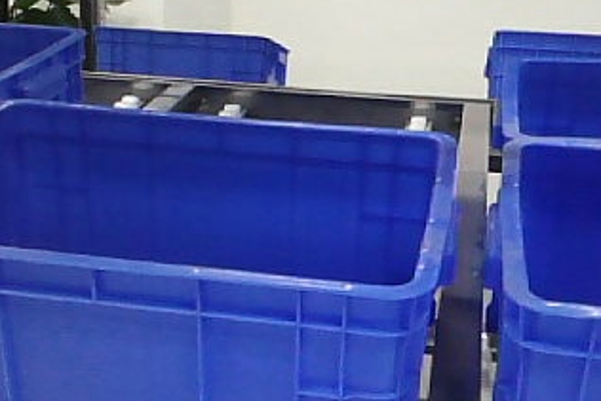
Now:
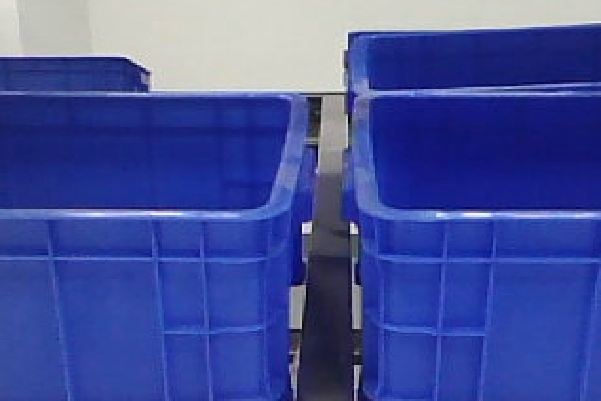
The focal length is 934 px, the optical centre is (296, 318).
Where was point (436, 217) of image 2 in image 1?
[586, 313]
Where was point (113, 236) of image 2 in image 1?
[259, 299]
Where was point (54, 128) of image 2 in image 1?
[203, 150]
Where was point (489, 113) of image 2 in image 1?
out of view
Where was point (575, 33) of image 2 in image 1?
out of view
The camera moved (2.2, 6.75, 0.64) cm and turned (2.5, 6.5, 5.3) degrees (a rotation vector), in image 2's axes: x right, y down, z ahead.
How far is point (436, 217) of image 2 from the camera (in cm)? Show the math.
In image 1: (586, 313)
Lens distortion: small
With the camera's turn undone = (586, 313) rotated by (-2.5, -6.5, -5.3) degrees = (474, 332)
Shift in y = 332 - 217 = 115 px
Pixels from centre = 332 - 318 = 14 px
Depth = (focal length · move down - pixels from centre · move ahead) / shift = (934 · 6.75 - 14 · 0.64) / 115 = (6304.5 - 8.96) / 115 = 6295.54 / 115 = 54.7 cm
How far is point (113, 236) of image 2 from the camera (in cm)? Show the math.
In image 1: (259, 299)
Lens distortion: small
With the camera's turn undone = (259, 299) rotated by (-2.5, -6.5, -5.3) degrees = (152, 348)
Shift in y = 348 - 236 = 112 px
Pixels from centre = 348 - 318 = 30 px
Depth = (focal length · move down - pixels from centre · move ahead) / shift = (934 · 6.75 - 30 · 0.64) / 112 = (6304.5 - 19.2) / 112 = 6285.3 / 112 = 56.1 cm
